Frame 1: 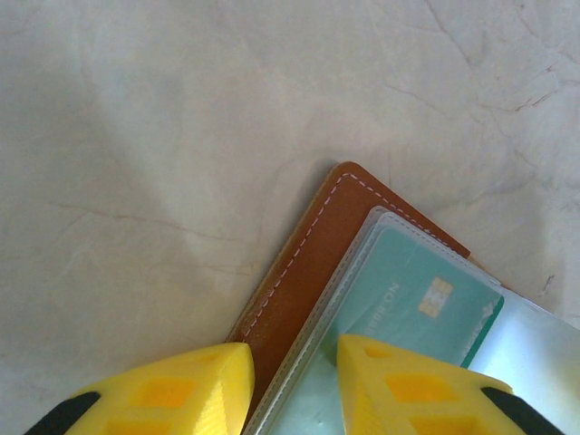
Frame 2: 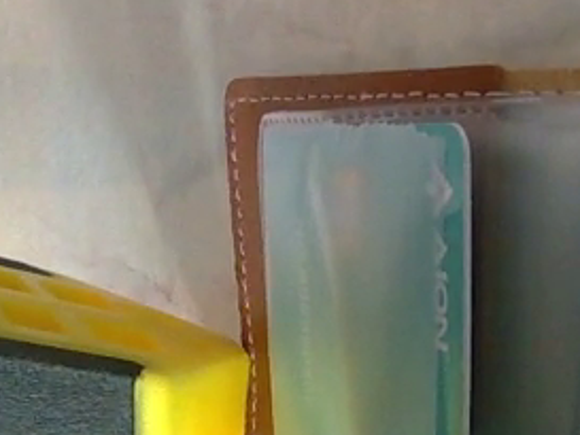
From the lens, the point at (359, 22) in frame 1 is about 8.5cm away.
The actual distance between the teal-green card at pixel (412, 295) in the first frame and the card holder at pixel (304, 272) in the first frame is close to 3.3cm.
